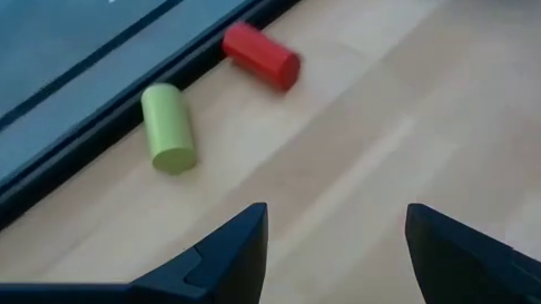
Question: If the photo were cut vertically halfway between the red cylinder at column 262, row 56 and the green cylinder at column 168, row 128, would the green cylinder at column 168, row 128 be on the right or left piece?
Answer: left

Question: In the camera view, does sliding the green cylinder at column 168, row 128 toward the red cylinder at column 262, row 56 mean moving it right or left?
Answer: right

